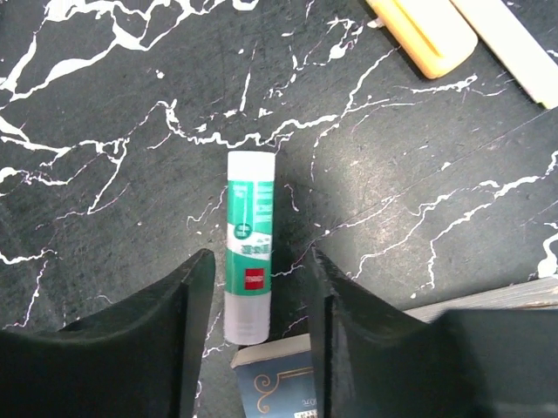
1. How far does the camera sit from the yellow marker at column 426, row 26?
About 0.151 m.
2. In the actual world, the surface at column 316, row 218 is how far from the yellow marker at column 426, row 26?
About 0.090 m.
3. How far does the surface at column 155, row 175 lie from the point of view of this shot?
About 0.178 m.
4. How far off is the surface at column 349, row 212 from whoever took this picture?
About 0.170 m.
